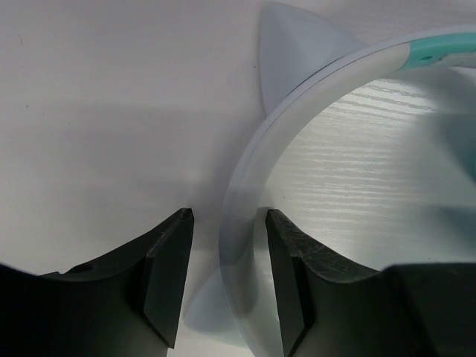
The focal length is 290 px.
Operator: Determine the left-right offset of the headphones from the fingertips. In centimeters, please. No need to be exact.
Robot: 4 centimetres to the right.
Operator: How far to go forward till I'm level with the headphones, in centimeters? No need to be exact.
Robot: 4 centimetres.
